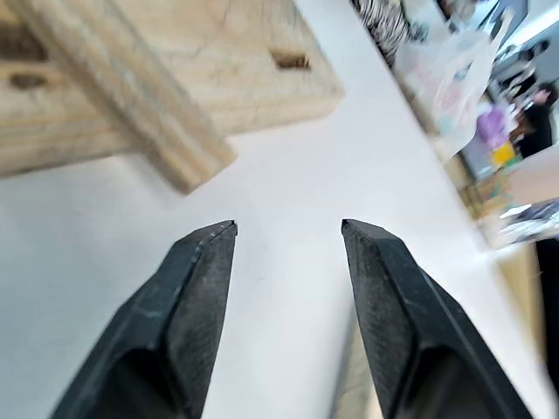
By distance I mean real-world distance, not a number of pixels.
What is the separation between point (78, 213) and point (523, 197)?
21.48 inches

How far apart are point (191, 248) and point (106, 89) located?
62 mm

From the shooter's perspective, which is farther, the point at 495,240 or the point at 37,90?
the point at 495,240

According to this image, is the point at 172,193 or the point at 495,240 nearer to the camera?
the point at 172,193

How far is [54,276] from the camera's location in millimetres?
83

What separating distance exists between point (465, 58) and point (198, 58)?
16.56 inches

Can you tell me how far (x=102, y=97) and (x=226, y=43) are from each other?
7.4cm

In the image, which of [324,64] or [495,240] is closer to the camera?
[324,64]

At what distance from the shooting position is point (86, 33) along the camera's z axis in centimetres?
8.7

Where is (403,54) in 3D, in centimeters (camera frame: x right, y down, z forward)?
(18.6, -25.7, 41.5)

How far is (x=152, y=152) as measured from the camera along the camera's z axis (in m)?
0.095

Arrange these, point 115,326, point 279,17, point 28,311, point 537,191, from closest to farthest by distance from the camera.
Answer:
point 115,326 → point 28,311 → point 279,17 → point 537,191

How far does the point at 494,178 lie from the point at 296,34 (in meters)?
0.429

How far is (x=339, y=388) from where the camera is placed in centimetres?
13.4

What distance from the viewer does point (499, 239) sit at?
1.532ft

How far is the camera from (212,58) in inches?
4.92

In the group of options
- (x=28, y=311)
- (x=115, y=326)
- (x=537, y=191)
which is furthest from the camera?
(x=537, y=191)

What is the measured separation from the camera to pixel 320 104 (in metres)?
0.189

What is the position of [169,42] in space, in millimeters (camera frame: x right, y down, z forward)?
(-48, -73, 110)

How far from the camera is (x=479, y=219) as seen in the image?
0.455 metres

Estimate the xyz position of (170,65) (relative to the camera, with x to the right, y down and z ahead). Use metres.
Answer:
(-0.046, -0.062, 0.106)

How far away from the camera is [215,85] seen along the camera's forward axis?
120 millimetres

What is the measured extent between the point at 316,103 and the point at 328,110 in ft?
0.103
